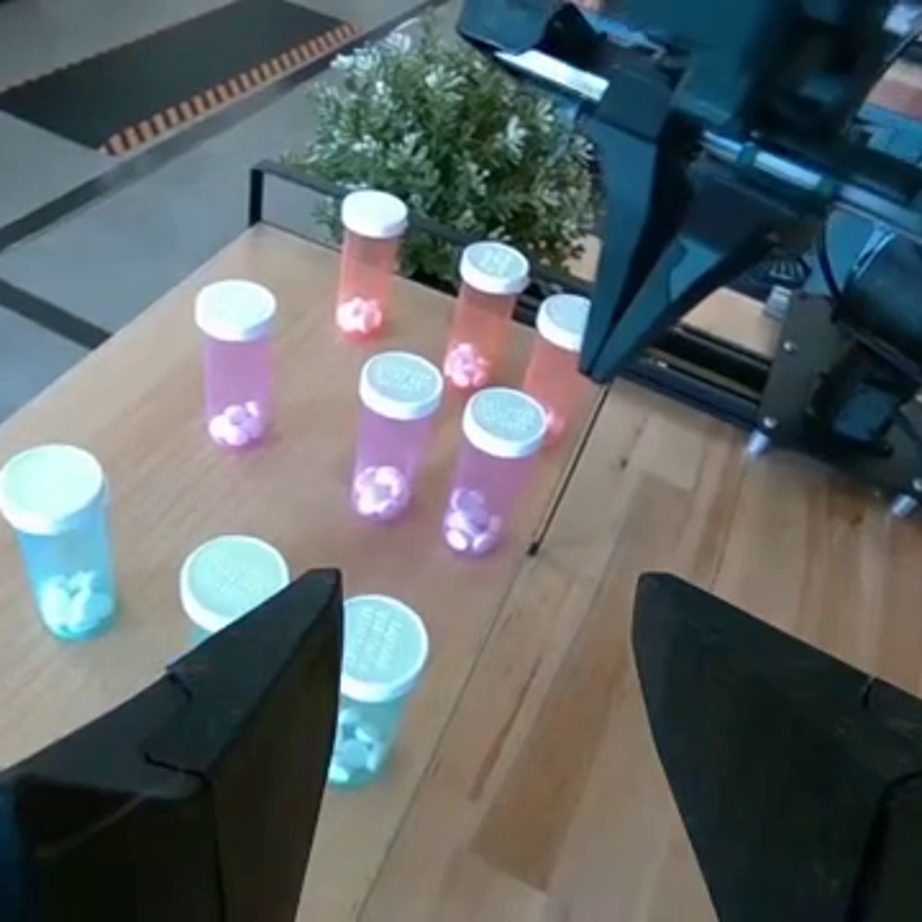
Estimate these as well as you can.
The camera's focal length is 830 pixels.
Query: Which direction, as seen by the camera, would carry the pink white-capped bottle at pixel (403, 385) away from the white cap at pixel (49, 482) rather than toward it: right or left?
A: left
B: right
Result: B
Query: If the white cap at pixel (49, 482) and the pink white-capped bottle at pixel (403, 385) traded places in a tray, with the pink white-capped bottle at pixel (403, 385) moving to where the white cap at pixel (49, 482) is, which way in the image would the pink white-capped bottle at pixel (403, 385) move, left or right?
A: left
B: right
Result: A
